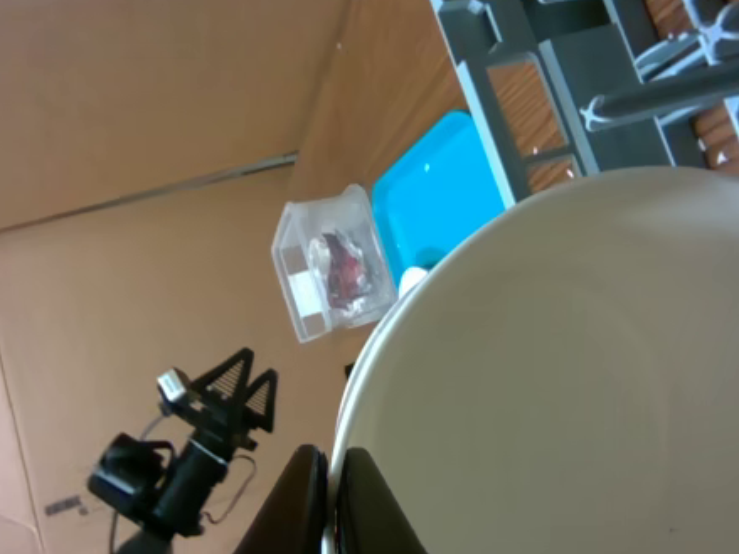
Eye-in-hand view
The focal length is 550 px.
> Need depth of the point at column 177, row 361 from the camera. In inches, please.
approximately 42.4 in
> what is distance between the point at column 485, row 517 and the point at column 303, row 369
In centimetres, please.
approximately 106.0 cm
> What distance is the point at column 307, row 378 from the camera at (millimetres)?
approximately 1156 mm
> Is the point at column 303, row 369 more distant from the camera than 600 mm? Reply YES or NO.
YES
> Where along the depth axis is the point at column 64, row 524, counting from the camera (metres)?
approximately 0.979 m
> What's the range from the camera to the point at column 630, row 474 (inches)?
approximately 4.9 in
